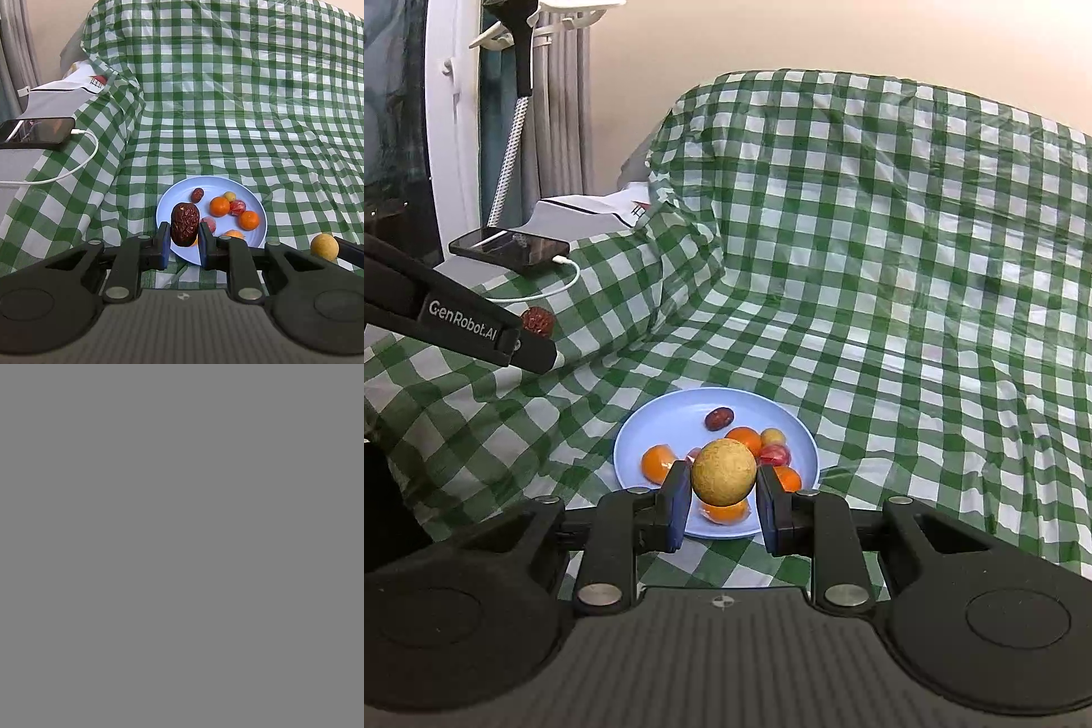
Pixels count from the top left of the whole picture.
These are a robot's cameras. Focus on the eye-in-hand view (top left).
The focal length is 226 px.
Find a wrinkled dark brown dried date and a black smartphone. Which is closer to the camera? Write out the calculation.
Wrinkled dark brown dried date: at (185, 224), depth ~ 14.1 cm
Black smartphone: at (32, 133), depth ~ 30.5 cm
Compare the depths: 14.1 < 30.5
Closer to the camera: wrinkled dark brown dried date
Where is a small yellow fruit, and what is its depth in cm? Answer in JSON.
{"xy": [229, 196], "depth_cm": 42.3}
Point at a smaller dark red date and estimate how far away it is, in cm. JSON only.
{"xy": [197, 195], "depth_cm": 42.4}
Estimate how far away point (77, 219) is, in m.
0.277
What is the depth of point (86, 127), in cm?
38.4
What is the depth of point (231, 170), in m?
0.505
